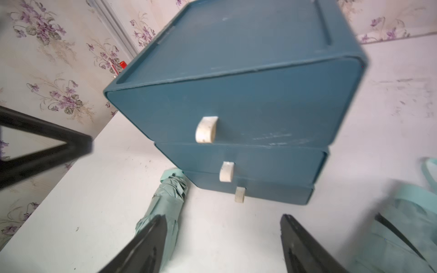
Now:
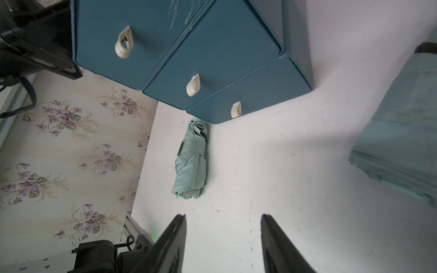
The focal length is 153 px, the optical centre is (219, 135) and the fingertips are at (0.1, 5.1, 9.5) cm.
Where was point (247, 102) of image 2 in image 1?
[252, 191]
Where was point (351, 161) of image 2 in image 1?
out of view
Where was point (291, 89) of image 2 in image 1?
[293, 199]
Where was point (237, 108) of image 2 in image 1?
[242, 195]
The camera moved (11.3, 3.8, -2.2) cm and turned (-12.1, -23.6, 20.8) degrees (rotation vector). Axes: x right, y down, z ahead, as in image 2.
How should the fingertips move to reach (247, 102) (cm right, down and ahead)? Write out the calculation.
Same point in image 1: (252, 191)
Lens distortion: small
Corrected for the turn = (252, 191) rotated by (12.1, 23.6, -20.8) degrees = (341, 135)
Shift in x = 341 - 247 = 94 px
Pixels from centre = 341 - 219 = 122 px
Depth = (focal length * move right - pixels from centre * move ahead) / shift = (153 * 11.3 - 122 * (-2.2)) / 94 = (1728.9 - (-268.4)) / 94 = 1997.3 / 94 = 21.2 cm
Right of the camera: about 3.9 cm
Down from the camera: about -4.4 cm
Offset = (right, down, depth) - fingertips = (3.9, -4.4, 21.2) - (0.1, 5.1, 9.5) = (3.8, -9.5, 11.7) cm
Is that point where the fingertips would close? no
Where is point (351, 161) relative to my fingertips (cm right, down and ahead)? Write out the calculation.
Same point in image 1: out of view, so can't triangulate
Depth: about 13.3 cm
Right of the camera: about 11.4 cm
Down from the camera: about 2.1 cm
Offset = (right, down, depth) - fingertips = (11.4, 2.1, 13.3) - (0.1, 5.1, 9.5) = (11.3, -3.0, 3.8) cm
Is that point where the fingertips would close? no
